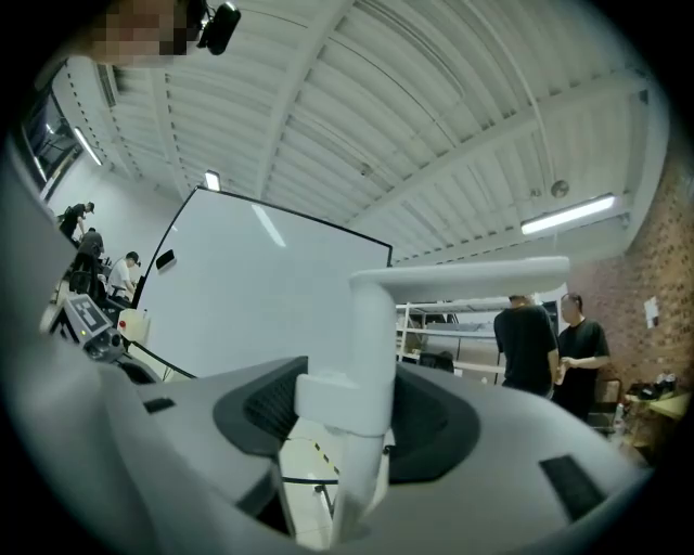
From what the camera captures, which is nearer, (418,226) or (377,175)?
(377,175)

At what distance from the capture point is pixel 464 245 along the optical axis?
7.953ft

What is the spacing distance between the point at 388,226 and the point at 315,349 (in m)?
2.349

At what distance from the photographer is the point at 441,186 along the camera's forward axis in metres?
1.625

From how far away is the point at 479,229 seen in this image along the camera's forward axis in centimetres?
200.6

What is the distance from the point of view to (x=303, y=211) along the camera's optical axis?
269.4 centimetres

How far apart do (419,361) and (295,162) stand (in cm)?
258.3

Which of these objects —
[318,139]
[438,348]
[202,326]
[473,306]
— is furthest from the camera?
[438,348]

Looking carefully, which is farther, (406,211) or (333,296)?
(406,211)

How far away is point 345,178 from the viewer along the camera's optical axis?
186.9 centimetres

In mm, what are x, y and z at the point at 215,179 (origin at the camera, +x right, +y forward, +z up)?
(-1733, 1634, 1268)

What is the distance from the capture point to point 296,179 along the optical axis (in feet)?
6.615

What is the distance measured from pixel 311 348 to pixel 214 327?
0.430 meters

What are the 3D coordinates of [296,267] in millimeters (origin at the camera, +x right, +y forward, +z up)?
(-228, 731, 36)

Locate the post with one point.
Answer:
(368, 358)

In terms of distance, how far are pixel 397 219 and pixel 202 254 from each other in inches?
94.11

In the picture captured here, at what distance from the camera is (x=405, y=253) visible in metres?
3.226

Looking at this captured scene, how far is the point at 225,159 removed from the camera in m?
1.747
